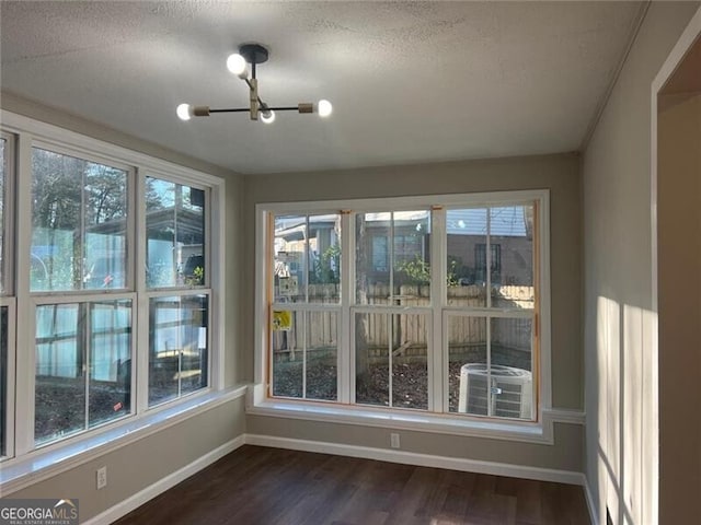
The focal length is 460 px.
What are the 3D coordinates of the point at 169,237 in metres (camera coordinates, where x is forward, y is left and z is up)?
(3.57, 1.40, 0.19)

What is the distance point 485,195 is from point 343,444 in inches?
93.7

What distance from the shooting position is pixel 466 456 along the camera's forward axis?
11.8 ft

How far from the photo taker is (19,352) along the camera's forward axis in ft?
7.94

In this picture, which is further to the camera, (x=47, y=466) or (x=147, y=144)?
(x=147, y=144)

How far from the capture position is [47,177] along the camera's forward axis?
105 inches

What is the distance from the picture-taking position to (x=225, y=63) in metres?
2.01

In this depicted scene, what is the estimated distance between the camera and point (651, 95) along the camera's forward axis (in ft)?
4.91

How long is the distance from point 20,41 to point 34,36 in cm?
9

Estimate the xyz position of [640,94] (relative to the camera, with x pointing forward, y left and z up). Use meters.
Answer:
(1.66, -1.04, 0.60)

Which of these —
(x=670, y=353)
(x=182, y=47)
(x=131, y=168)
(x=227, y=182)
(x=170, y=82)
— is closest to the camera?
(x=670, y=353)

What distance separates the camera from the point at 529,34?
1.75 m

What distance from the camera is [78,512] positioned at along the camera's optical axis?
2609mm

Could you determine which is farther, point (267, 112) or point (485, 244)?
point (485, 244)

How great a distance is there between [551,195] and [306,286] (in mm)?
2204

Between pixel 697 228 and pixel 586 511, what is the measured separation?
7.98 feet

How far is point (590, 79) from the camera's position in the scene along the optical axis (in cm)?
214

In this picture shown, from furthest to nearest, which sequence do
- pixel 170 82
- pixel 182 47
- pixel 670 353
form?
pixel 170 82
pixel 182 47
pixel 670 353

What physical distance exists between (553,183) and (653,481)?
8.21ft

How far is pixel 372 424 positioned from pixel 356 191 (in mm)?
1973

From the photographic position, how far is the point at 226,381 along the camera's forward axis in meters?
4.09

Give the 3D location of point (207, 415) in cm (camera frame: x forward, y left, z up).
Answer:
(371, 115, -123)

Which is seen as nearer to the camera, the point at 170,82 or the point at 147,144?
the point at 170,82
